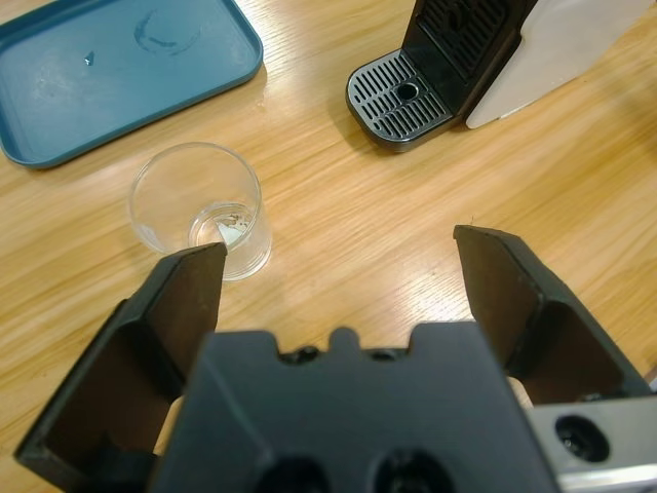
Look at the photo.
range to pixel (170, 108) - 26.5 cm.
depth difference (pixel (350, 22) farther than pixel (100, 316)) - 8.7 cm.
measured depth of pixel (272, 46) - 29.9 cm.
